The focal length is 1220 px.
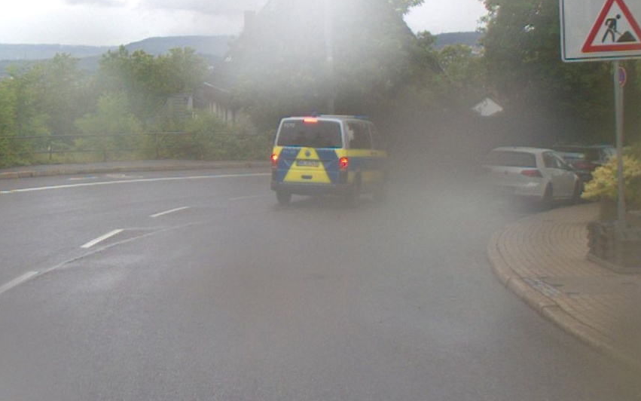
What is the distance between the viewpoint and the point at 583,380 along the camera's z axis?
28.2 feet

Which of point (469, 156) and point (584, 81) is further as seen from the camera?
point (584, 81)

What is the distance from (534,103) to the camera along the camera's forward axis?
6324 centimetres

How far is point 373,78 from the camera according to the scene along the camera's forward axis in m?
47.7

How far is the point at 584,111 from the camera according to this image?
60.5m

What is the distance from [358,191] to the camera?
27.4 m

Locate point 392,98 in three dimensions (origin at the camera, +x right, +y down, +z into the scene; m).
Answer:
(2.91, -3.99, 50.35)

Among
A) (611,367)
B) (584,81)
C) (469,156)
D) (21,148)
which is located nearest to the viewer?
(611,367)

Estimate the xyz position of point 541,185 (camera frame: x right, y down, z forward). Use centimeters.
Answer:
(519, -34, 2974)

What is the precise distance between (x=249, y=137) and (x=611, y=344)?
3479 cm

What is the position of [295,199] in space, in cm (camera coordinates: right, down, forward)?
(-57, -3, 2714)

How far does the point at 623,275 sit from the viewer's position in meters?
14.2

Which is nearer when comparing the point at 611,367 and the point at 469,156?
the point at 611,367

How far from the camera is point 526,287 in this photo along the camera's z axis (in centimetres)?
1360

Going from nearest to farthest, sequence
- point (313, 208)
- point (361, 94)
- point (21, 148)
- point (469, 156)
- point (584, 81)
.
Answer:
point (313, 208) < point (21, 148) < point (361, 94) < point (469, 156) < point (584, 81)

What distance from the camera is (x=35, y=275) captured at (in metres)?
13.7

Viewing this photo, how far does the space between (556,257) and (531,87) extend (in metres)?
47.9

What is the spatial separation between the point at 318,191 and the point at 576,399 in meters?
19.1

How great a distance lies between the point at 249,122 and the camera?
52.6 metres

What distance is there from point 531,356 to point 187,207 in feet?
56.9

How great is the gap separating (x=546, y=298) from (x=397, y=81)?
37218mm

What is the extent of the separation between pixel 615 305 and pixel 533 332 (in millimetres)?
1350

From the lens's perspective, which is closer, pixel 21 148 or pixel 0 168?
pixel 0 168
